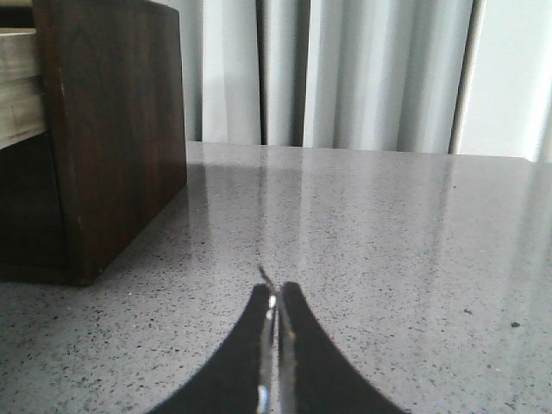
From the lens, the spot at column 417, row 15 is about 0.684 metres away.
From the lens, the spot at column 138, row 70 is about 0.372 metres away.
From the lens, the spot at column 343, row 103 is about 0.746 metres away.
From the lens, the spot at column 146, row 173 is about 0.409 metres away.
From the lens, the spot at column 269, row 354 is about 0.128 metres away.
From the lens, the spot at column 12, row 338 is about 0.261 metres away.
